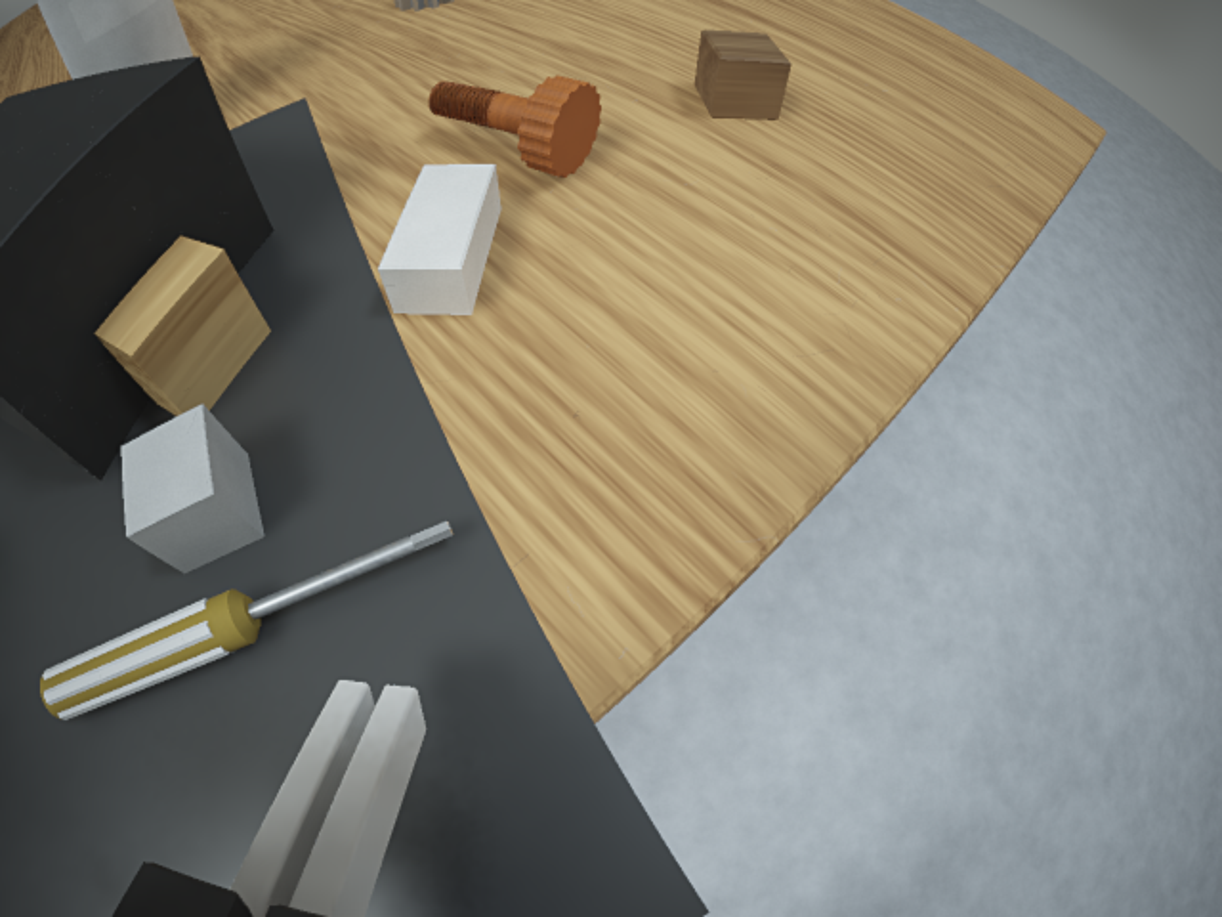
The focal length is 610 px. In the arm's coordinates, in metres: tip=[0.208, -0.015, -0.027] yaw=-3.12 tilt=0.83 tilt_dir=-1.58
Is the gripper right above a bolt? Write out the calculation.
Bolt: pixel (545, 121)
Where the gripper would land if lowered straight down: (414, 711)
Offset right in the picture ≈ 0.021 m
Offset up in the picture ≈ 0.184 m
Picture right, in the arm's axes = (cos(yaw), sin(yaw)) = (cos(-3.12), sin(-3.12)) = (-1.000, -0.022)
Picture up, in the arm's axes = (-sin(yaw), cos(yaw)) = (0.022, -1.000)
Move = offset right × picture right + offset up × picture up = 0.021 × (-1.000, -0.022) + 0.184 × (0.022, -1.000) = (-0.017, -0.184) m
Target = tip + move = (0.208, -0.015) + (-0.017, -0.184) = (0.191, -0.199) m
Distance to move = √((-0.017)² + (-0.184)²) = 0.185 m
Lined up (within 0.02 m)? 0.185 ≥ 0.02, so no
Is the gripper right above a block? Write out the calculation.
Block: pixel (186, 327)
Where the gripper would land if lowered straight down: (414, 711)
Offset right in the picture ≈ -0.079 m
Offset up in the picture ≈ 0.093 m
Picture right, in the arm's axes = (cos(yaw), sin(yaw)) = (cos(-3.12), sin(-3.12)) = (-1.000, -0.022)
Picture up, in the arm's axes = (-sin(yaw), cos(yaw)) = (0.022, -1.000)
Move = offset right × picture right + offset up × picture up = -0.079 × (-1.000, -0.022) + 0.093 × (0.022, -1.000) = (0.081, -0.091) m
Target = tip + move = (0.208, -0.015) + (0.081, -0.091) = (0.289, -0.106) m
Distance to move = √(0.081² + (-0.091)²) = 0.122 m
Lined up (within 0.02 m)? 0.122 ≥ 0.02, so no
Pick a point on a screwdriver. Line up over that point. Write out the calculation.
Screwdriver: pixel (195, 635)
Where the gripper would land if lowered straight down: (414, 711)
Offset right in the picture ≈ -0.055 m
Offset up in the picture ≈ 0.010 m
Picture right, in the arm's axes = (cos(yaw), sin(yaw)) = (cos(-3.12), sin(-3.12)) = (-1.000, -0.022)
Picture up, in the arm's axes = (-sin(yaw), cos(yaw)) = (0.022, -1.000)
Move = offset right × picture right + offset up × picture up = -0.055 × (-1.000, -0.022) + 0.010 × (0.022, -1.000) = (0.055, -0.009) m
Target = tip + move = (0.208, -0.015) + (0.055, -0.009) = (0.263, -0.024) m
Distance to move = √(0.055² + (-0.009)²) = 0.056 m
Lined up before moving (within 0.02 m)? 0.056 ≥ 0.02, so no
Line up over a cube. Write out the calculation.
Cube: pixel (189, 491)
Where the gripper would land if lowered straight down: (414, 711)
Offset right in the picture ≈ -0.056 m
Offset up in the picture ≈ 0.042 m
Picture right, in the arm's axes = (cos(yaw), sin(yaw)) = (cos(-3.12), sin(-3.12)) = (-1.000, -0.022)
Picture up, in the arm's axes = (-sin(yaw), cos(yaw)) = (0.022, -1.000)
Move = offset right × picture right + offset up × picture up = -0.056 × (-1.000, -0.022) + 0.042 × (0.022, -1.000) = (0.057, -0.041) m
Target = tip + move = (0.208, -0.015) + (0.057, -0.041) = (0.265, -0.056) m
Distance to move = √(0.057² + (-0.041)²) = 0.070 m
Lined up before moving (within 0.02 m)? 0.070 ≥ 0.02, so no
